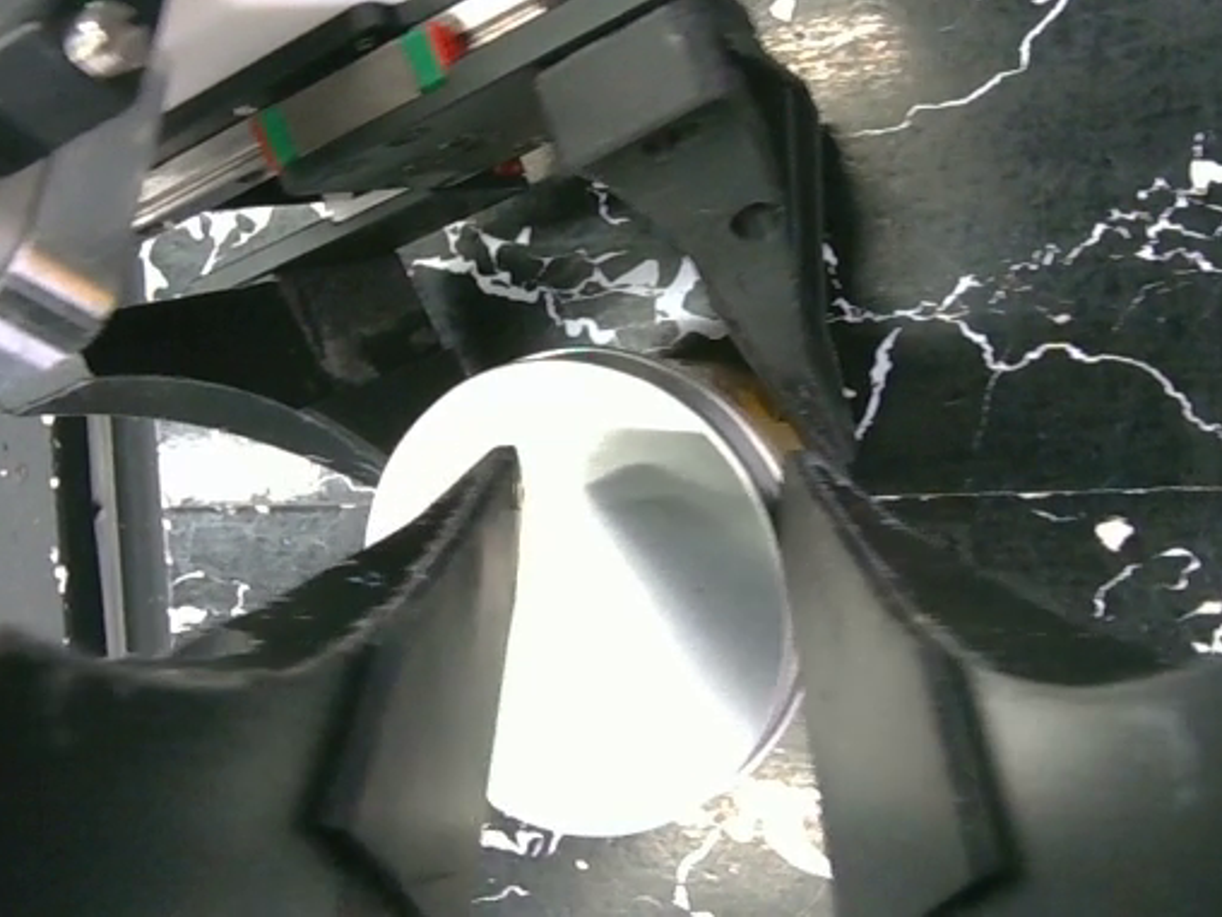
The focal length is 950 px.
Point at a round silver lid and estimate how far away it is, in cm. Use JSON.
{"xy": [648, 682], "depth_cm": 15.6}
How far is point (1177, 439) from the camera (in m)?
0.193
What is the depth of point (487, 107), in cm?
12.2
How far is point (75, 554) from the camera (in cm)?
29.2
